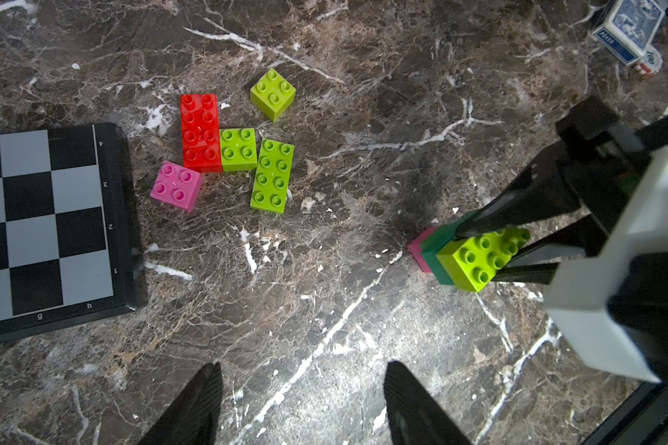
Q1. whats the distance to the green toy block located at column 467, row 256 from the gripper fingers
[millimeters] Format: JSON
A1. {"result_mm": 161}

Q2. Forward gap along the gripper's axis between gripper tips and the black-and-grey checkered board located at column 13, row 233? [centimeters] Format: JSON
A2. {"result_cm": 10.9}

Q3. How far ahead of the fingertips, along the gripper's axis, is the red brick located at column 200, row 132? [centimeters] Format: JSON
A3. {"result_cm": 18.6}

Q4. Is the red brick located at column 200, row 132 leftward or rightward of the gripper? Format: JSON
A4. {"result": "left"}

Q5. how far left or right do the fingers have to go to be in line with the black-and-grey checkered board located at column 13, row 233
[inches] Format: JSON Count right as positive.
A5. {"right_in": -8.1}

